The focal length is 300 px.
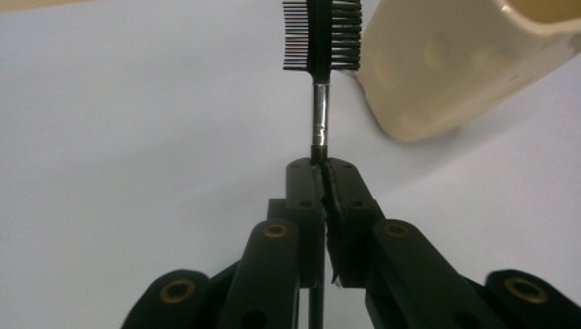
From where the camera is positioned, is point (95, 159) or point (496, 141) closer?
point (95, 159)

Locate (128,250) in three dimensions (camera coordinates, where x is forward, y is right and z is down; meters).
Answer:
(0.158, -0.087, 0.046)

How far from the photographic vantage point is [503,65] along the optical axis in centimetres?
12.8

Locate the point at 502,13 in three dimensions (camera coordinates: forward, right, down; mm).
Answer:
(112, 81, -58)

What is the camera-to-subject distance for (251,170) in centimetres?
18.6

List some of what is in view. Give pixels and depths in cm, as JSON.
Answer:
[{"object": "small comb brush", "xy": [322, 32], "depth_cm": 8.5}]

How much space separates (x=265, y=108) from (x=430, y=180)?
0.125m

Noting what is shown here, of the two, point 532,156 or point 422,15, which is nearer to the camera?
point 422,15

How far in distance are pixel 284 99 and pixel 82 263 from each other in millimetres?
152

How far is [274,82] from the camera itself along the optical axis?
21.1 cm

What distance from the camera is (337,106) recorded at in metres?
0.214

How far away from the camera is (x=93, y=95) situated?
0.184m

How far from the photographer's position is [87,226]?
15.9cm

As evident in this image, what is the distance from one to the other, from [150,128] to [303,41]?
0.134 meters

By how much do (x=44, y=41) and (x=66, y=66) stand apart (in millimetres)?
23

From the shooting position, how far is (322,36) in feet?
0.280

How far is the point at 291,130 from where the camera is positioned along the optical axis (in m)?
0.200
